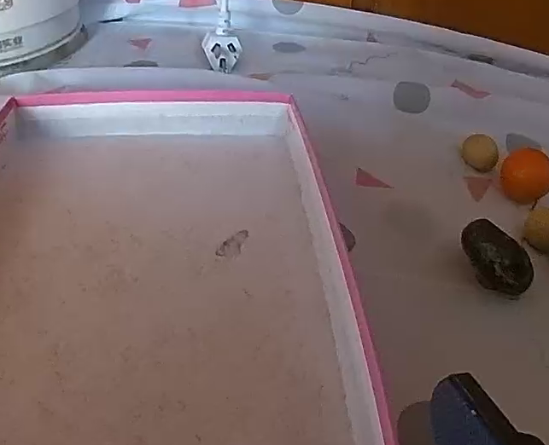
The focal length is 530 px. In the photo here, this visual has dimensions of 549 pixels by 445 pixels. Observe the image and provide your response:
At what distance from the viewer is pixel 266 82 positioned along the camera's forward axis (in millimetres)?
385

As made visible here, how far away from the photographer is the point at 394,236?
0.287 meters

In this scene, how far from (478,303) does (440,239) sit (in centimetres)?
4.9

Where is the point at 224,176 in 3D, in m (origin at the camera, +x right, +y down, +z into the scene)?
(-0.029, -0.027, 0.303)

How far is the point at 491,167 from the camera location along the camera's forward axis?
1.165ft

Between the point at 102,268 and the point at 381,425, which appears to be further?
the point at 102,268

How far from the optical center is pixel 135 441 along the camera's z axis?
0.175m

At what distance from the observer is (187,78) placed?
377 millimetres

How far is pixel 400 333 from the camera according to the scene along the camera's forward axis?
23.3 cm

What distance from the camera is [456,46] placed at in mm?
512

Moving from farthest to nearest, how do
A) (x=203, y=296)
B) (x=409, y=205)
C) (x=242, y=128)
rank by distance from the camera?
1. (x=242, y=128)
2. (x=409, y=205)
3. (x=203, y=296)

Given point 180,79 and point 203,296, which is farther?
point 180,79

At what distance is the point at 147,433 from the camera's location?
0.584 feet

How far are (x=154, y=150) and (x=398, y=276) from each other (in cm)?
16.5

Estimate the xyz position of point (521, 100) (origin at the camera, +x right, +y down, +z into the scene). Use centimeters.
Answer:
(21.3, -10.2, 40.4)

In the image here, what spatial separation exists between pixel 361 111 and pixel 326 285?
0.635ft

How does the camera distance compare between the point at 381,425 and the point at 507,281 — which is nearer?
the point at 381,425

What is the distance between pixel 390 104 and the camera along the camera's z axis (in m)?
0.401

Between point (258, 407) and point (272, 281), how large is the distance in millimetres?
68

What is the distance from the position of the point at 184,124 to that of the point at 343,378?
0.654 feet

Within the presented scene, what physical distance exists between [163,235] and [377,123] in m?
0.198

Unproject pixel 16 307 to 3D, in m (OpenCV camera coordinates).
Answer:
(-0.115, 0.039, 0.213)

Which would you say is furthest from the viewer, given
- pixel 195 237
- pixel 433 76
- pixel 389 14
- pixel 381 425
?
pixel 389 14
